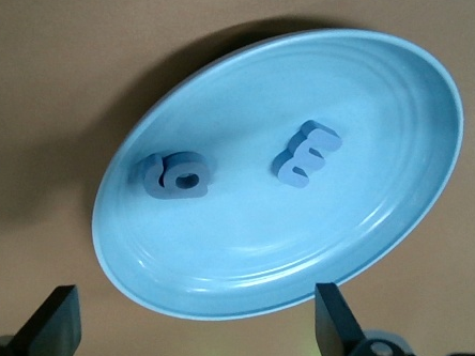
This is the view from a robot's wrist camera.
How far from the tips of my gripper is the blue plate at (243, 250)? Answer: 3.6 inches
